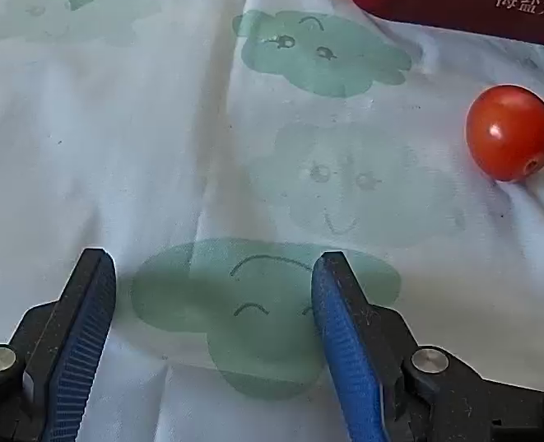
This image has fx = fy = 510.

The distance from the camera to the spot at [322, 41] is 179 mm.
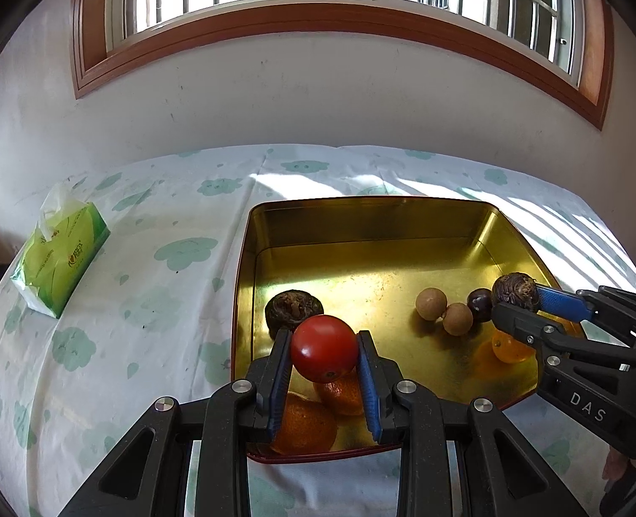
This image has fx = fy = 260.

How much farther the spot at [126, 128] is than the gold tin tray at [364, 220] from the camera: 253 mm.
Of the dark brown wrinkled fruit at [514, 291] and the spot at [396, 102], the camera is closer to the dark brown wrinkled fruit at [514, 291].
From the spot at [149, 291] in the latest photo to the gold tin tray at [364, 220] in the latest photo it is 204 mm.
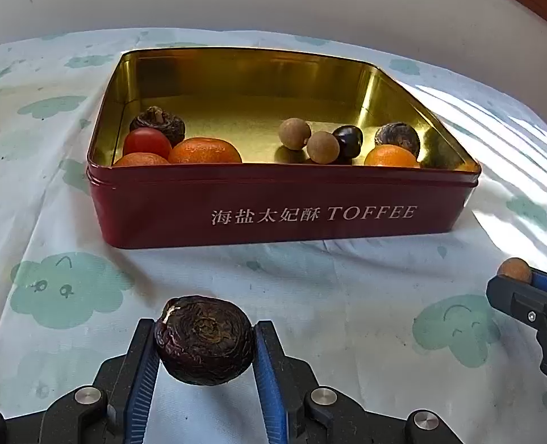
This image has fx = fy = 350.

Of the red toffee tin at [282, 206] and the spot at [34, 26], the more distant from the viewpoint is the spot at [34, 26].
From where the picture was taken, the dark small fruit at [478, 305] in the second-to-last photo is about 167 mm away.
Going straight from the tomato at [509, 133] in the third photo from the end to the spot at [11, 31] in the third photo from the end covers 178 mm.
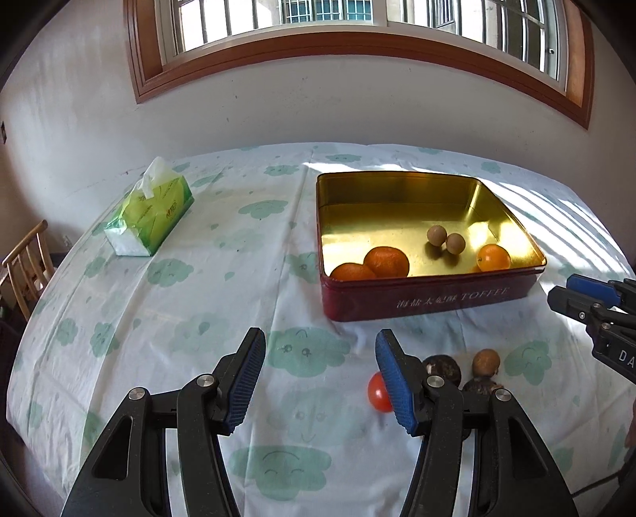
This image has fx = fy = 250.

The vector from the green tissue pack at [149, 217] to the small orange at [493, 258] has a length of 419 mm.
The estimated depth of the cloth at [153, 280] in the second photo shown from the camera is 205 mm.
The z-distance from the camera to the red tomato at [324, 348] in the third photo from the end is 98 mm.
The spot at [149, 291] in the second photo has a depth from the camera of 196 mm.
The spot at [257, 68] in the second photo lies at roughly 420 mm from the camera.
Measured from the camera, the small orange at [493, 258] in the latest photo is 208 mm away.
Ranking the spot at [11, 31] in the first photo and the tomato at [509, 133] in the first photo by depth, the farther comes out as the spot at [11, 31] in the first photo.
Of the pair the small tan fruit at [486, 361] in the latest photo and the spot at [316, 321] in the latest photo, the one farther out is the spot at [316, 321] in the latest photo.
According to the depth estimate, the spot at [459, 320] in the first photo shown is 134 mm from the camera.
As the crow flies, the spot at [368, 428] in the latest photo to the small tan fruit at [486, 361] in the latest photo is 101 mm.
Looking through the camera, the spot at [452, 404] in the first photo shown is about 75 mm away.
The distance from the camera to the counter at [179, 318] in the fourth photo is 211 mm.
